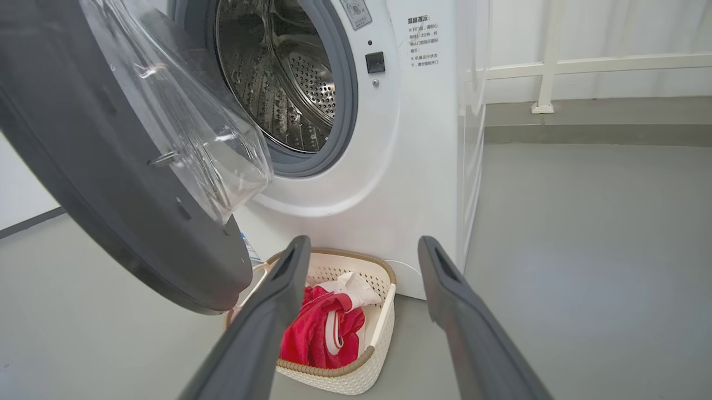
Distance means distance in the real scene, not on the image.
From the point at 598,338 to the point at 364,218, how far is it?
0.476 m

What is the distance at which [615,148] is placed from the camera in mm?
923

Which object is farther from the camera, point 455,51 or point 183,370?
point 183,370

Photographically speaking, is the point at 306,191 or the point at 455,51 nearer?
the point at 455,51

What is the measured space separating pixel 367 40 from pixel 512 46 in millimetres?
1061

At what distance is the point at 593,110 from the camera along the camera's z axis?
3.323ft

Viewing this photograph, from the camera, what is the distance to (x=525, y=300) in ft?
1.851

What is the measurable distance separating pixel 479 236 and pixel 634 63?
88.8cm

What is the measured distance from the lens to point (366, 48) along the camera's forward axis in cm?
33.4

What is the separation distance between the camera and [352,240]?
0.552 meters

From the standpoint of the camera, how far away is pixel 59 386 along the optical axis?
2.165ft

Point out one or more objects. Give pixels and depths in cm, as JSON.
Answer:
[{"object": "white wall", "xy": [612, 28], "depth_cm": 89.1}, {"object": "grey skirting", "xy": [595, 113], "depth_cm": 98.7}, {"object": "white rail", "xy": [600, 62], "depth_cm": 93.0}]

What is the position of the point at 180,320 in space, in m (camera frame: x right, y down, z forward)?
(-0.476, 0.274, 0.743)

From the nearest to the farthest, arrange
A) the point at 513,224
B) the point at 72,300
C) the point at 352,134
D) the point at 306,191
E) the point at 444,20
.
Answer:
the point at 444,20, the point at 352,134, the point at 306,191, the point at 513,224, the point at 72,300

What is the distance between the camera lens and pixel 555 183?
847 millimetres

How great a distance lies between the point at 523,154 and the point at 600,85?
1.586 ft

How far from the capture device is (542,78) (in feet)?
3.417

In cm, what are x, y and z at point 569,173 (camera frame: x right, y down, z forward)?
(70.5, -15.8, 87.7)
